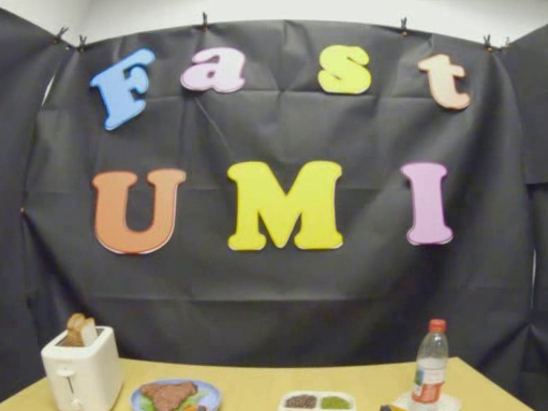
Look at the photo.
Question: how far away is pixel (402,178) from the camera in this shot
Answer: 105.3 centimeters

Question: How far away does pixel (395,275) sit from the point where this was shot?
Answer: 100.0 centimeters

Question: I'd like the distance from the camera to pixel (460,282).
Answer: 99.1 centimeters

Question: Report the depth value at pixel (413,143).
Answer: 106.9 centimeters

